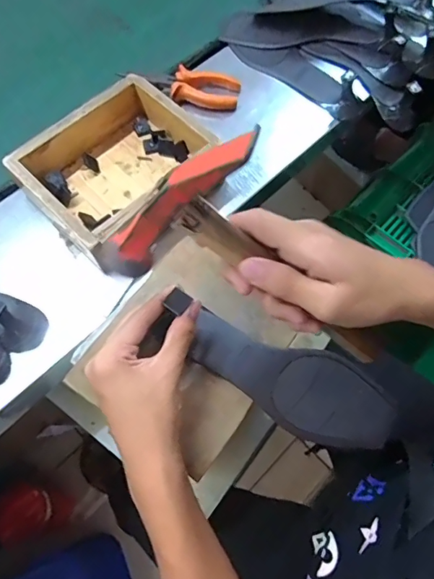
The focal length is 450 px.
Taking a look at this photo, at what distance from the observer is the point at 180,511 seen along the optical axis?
330 millimetres

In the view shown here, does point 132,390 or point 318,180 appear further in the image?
point 318,180

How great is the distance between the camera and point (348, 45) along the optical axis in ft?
1.911

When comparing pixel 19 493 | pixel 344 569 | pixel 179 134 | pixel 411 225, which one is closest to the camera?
pixel 344 569

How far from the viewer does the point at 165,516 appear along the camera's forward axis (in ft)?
1.074

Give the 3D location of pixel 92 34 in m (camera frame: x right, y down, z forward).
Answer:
(-0.182, -0.376, 0.667)

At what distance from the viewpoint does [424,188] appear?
0.768 meters

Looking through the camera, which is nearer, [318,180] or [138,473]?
[138,473]

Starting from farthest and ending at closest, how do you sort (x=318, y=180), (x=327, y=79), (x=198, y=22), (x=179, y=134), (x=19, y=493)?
(x=318, y=180) → (x=19, y=493) → (x=198, y=22) → (x=327, y=79) → (x=179, y=134)

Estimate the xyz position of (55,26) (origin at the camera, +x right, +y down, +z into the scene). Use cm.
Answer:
(-23.8, -38.9, 67.4)

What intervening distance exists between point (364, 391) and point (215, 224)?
0.821 ft

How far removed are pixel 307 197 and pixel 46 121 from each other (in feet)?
3.200

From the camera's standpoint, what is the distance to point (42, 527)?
91.7 centimetres

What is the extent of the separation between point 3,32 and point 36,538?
2.902 ft

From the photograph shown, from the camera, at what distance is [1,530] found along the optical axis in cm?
87.7

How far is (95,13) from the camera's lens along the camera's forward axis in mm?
678

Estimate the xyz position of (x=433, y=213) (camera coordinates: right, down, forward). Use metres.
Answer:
(0.356, -0.125, 0.718)

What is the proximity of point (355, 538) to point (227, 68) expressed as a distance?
0.582 m

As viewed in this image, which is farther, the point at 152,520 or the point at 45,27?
the point at 45,27

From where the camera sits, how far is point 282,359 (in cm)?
40.9

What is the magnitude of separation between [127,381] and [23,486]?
758mm

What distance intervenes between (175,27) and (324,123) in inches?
10.81

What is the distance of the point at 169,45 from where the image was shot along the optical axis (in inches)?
25.71
